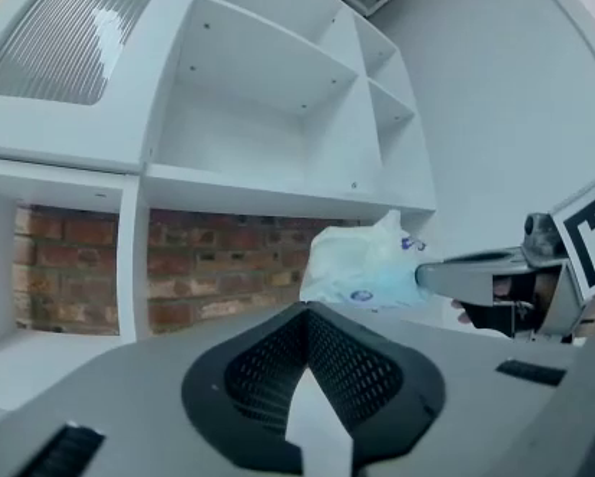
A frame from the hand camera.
Is it the spot at pixel <427, 134> or the pack at <356, 264> that's closer to the camera? pack at <356, 264>
Depth-wise, the spot at pixel <242, 261> or the spot at pixel <346, 293>: which comes first? spot at pixel <346, 293>
What depth does the camera see the spot at pixel <445, 242> at? Report lengths in millimeters. Leave out the unit. 821
Can you tell if the spot at pixel <346, 176> is closer to the camera than the spot at pixel <350, 225>? yes
How far does the camera sit from the spot at pixel <196, 9>? Report lengths in millimeters. Leave out the unit. 220
